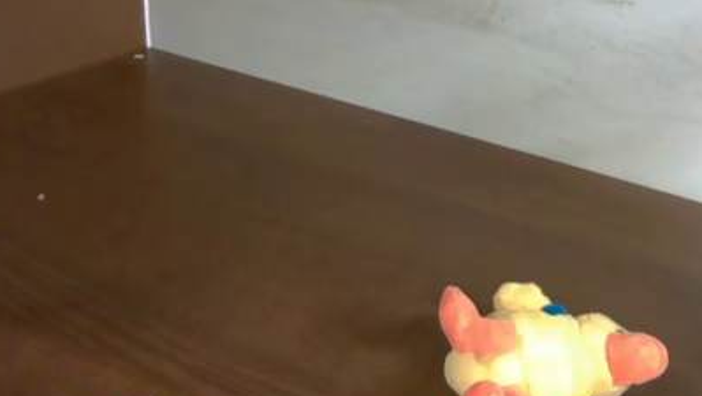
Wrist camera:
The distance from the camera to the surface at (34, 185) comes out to forty-seven centimetres.
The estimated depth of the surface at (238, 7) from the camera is seventy centimetres.
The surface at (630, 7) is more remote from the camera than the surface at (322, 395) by twenty centimetres.
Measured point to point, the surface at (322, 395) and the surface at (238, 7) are fifty-two centimetres apart.
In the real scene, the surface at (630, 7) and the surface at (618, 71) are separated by six centimetres, point to point.
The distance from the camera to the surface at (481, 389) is twenty-five centimetres.
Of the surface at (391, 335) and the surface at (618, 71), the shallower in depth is the surface at (391, 335).
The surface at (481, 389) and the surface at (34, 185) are thirty-eight centimetres apart.
